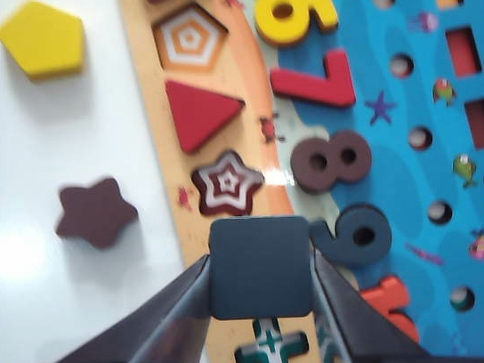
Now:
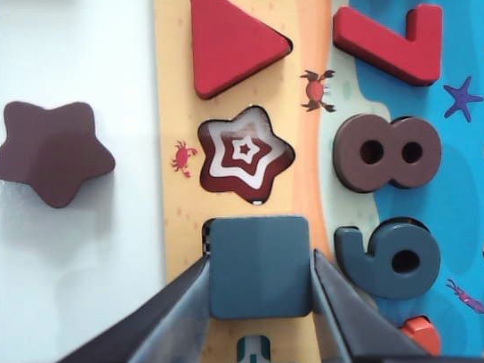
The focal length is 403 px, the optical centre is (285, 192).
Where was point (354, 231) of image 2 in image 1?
[320, 223]
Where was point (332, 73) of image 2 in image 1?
[277, 115]
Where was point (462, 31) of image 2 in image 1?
[367, 60]
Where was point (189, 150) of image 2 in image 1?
[188, 192]
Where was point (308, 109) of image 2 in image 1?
[266, 144]
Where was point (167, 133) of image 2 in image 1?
[170, 183]
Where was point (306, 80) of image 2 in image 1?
[260, 124]
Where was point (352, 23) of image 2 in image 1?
[282, 76]
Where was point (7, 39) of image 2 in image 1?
[52, 145]
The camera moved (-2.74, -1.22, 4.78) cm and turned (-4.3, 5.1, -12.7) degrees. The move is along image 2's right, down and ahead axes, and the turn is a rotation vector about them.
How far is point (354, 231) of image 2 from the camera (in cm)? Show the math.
In image 1: (320, 223)
Lens distortion: small
Without the rotation = (320, 223) rotated by (4.3, -5.1, 12.7) degrees = (280, 196)
Parallax in x = 280 - 354 = -74 px
Pixels from centre = 280 - 285 = -5 px
Depth = (focal length * move right - pixels from centre * move ahead) / parallax = (403 * (-2.74) - (-5) * 4.78) / (-74) = (-1104.22 - (-23.9)) / (-74) = -1080.32 / (-74) = 14.6 cm
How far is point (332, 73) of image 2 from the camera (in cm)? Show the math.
In image 1: (277, 115)
Lens distortion: small
Without the rotation = (277, 115) rotated by (4.3, -5.1, 12.7) degrees = (262, 79)
Parallax in x = 262 - 332 = -70 px
Pixels from centre = 262 - 285 = -23 px
Depth = (focal length * move right - pixels from centre * move ahead) / parallax = (403 * (-2.74) - (-23) * 4.78) / (-70) = (-1104.22 - (-109.94)) / (-70) = -994.28 / (-70) = 14.2 cm
